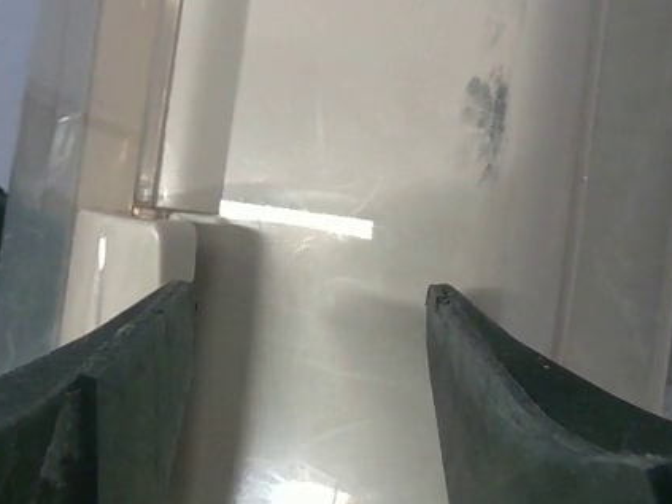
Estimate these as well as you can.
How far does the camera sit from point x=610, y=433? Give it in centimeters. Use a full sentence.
The z-distance from the camera to point x=610, y=433 is 7.2 cm.

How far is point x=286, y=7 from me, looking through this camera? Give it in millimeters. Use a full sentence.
Seen from the camera, point x=286, y=7 lies at a depth of 168 mm.

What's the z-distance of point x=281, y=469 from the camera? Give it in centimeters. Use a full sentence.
In camera coordinates, point x=281, y=469 has a depth of 16.4 cm.

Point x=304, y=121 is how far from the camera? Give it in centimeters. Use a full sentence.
Point x=304, y=121 is at a depth of 16.4 cm.

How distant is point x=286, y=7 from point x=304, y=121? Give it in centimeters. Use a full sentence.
Between point x=304, y=121 and point x=286, y=7, the distance is 3.0 cm.

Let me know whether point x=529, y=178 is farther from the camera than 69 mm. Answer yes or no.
Yes.

